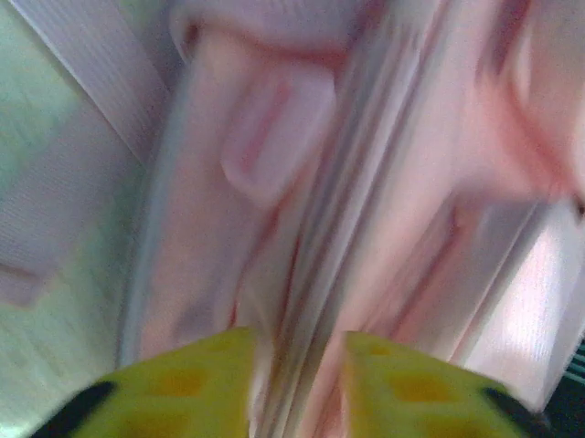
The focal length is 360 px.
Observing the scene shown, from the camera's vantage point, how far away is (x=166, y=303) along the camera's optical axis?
11.1cm

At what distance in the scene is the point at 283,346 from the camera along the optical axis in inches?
3.84

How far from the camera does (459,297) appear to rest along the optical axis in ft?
0.39

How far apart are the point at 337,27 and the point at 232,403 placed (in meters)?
0.09

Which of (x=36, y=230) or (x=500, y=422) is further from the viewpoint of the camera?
(x=36, y=230)

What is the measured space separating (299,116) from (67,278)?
9.5 cm

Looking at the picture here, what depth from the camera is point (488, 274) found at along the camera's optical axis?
118 millimetres

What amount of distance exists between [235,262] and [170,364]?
4.1 cm

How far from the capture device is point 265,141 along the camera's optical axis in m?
0.09

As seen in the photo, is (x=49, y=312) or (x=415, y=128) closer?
(x=415, y=128)

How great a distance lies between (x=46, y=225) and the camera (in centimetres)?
11.1

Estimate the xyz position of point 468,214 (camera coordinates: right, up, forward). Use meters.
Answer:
(0.060, 0.001, 0.121)

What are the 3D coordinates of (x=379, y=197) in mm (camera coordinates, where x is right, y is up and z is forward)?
(23, 6, 94)

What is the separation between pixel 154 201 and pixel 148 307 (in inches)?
1.35

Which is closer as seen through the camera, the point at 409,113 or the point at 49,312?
the point at 409,113

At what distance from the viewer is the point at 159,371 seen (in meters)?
0.07

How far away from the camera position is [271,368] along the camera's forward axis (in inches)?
3.90

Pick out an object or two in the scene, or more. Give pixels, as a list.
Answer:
- pale strap [82,82]
